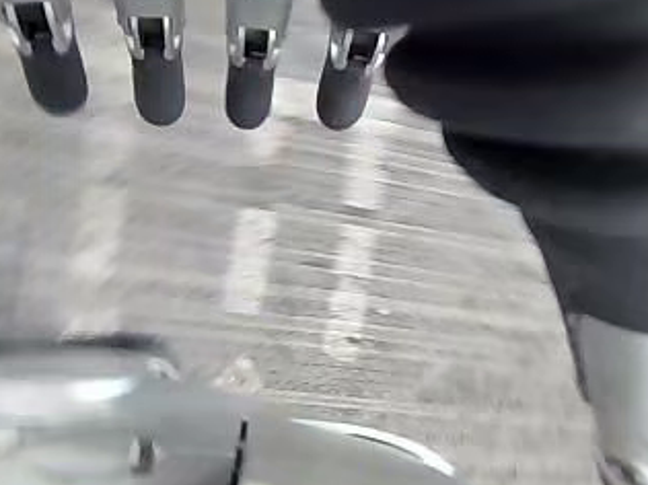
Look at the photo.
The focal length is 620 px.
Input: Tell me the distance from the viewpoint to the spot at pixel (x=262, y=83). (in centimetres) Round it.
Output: 19 cm
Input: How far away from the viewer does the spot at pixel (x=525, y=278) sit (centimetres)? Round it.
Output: 76 cm
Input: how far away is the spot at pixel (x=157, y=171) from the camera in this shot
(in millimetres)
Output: 639 mm
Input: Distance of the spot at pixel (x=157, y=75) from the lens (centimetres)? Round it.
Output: 17 cm
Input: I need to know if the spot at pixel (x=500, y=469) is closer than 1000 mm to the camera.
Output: Yes
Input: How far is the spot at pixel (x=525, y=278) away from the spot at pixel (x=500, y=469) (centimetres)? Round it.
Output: 23 cm
